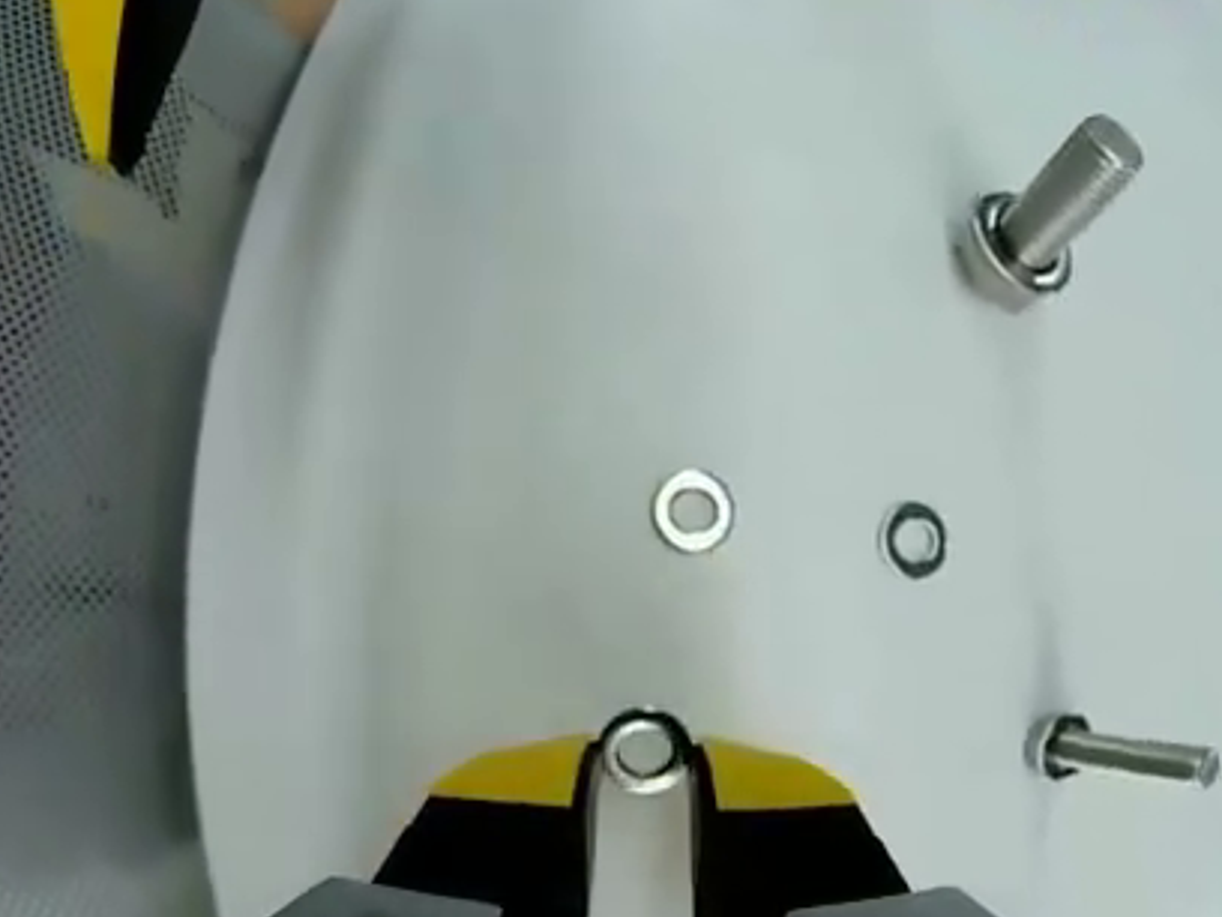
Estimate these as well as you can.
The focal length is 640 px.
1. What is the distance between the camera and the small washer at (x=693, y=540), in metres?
Approx. 0.146 m
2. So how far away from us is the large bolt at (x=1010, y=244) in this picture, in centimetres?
Approx. 14.6 cm
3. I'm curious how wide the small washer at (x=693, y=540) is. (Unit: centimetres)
Approx. 1.9 cm
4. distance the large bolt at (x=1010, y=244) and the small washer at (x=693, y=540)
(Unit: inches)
Approx. 4.8 in
